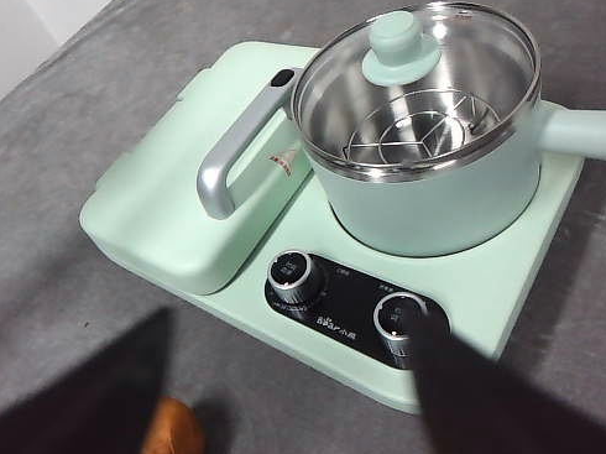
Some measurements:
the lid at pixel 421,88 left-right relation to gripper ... right
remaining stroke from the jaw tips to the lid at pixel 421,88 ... 0.25 m
